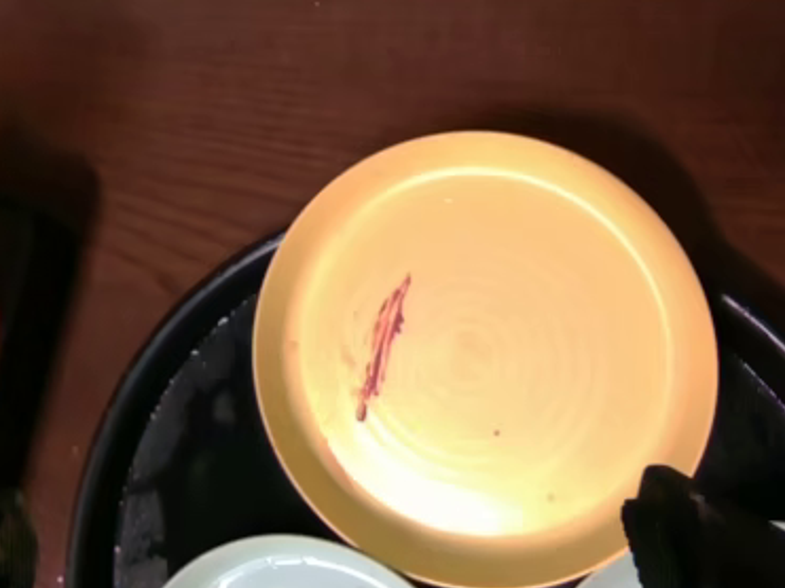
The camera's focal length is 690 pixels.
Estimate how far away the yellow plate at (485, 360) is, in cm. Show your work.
True span: about 18.7 cm
Edges: (335, 527), (629, 188)
Span in the image = sqrt((629 - 335)^2 + (527 - 188)^2) = 449 px
Distance from the camera = focal length * true span / span in the image = 690 * 18.7 / 449 = 28.7 cm
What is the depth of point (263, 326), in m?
0.317
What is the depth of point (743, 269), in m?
0.276
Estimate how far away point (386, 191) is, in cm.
30.2
